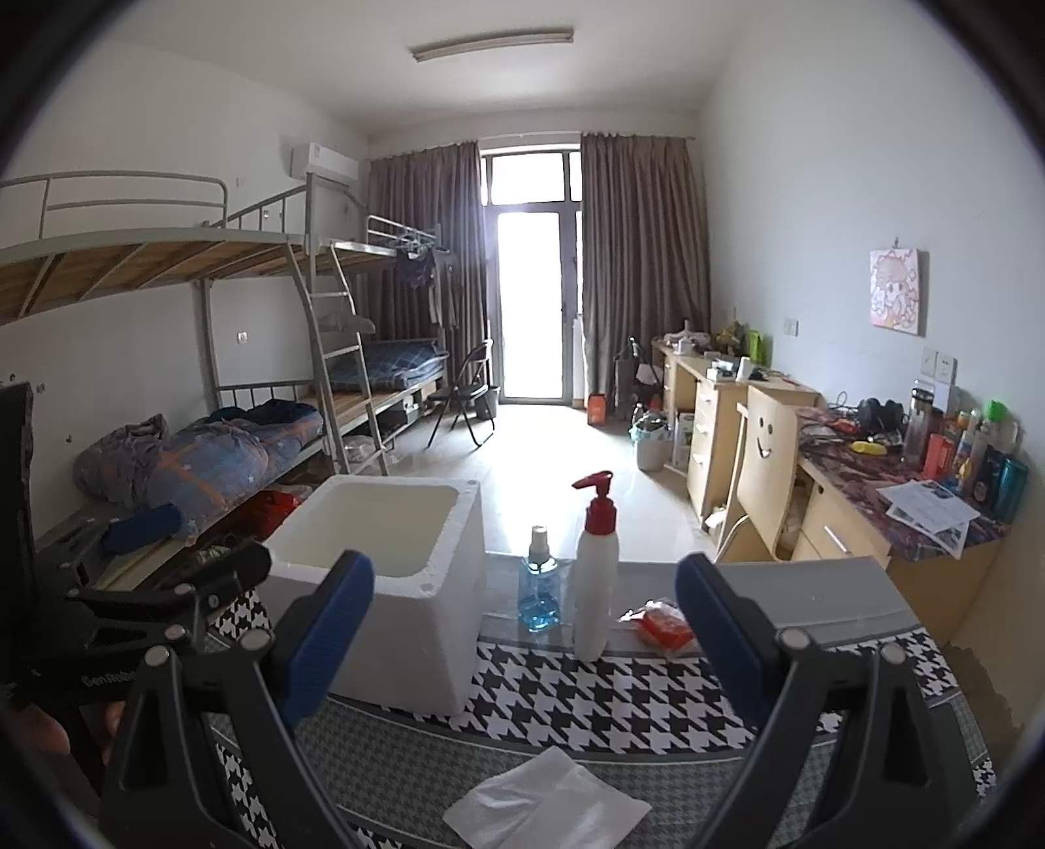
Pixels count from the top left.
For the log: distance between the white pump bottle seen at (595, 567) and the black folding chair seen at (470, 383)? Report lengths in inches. 120.5 in.
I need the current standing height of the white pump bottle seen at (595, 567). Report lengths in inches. 6.4 in.
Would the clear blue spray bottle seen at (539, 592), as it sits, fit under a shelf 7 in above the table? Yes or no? Yes.
